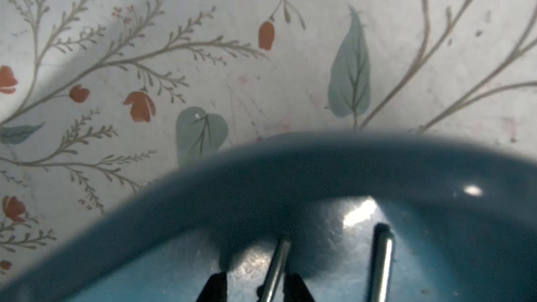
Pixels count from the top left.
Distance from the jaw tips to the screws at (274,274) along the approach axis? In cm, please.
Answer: 0.5
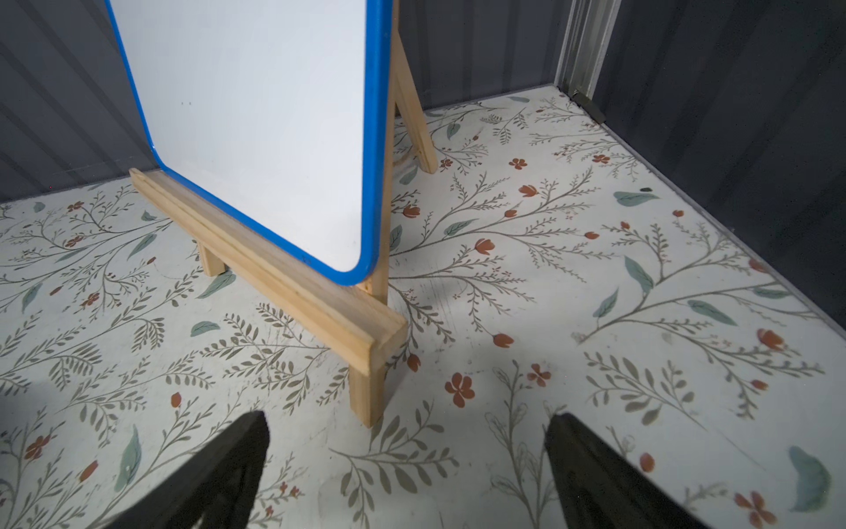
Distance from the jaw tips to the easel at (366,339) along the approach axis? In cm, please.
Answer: 1.5
